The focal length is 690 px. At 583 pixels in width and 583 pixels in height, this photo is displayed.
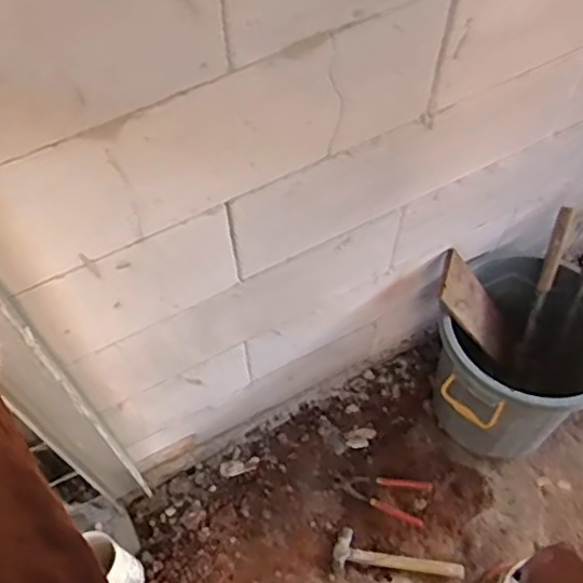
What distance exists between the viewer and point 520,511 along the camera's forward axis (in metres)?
1.464

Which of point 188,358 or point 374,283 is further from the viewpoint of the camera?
point 374,283

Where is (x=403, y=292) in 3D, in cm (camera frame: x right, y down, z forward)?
(24.1, 0.2, 148.0)

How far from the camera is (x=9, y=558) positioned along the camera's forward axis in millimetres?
340

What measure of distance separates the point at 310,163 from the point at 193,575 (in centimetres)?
97.1

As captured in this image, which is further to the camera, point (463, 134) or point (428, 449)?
point (428, 449)

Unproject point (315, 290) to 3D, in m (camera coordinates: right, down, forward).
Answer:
(0.043, -0.001, 1.224)

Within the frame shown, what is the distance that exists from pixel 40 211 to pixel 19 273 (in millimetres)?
97

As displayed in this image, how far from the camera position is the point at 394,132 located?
94.6cm

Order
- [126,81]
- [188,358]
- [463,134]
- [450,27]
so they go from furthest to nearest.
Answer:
[188,358]
[463,134]
[450,27]
[126,81]

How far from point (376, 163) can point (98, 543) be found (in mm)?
821

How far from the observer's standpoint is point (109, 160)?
2.350 feet

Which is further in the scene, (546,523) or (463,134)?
(546,523)

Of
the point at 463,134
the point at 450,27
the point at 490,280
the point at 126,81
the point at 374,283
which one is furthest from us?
the point at 490,280

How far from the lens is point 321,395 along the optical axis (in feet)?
5.406

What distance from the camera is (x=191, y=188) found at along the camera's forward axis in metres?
0.820

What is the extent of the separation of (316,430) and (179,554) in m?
0.421

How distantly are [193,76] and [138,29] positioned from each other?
0.264 feet

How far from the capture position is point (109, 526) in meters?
1.464

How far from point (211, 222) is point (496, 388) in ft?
2.229

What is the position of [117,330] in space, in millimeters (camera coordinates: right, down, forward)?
(-250, 57, 984)

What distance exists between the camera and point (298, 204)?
3.180 feet

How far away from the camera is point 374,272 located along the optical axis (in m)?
1.293
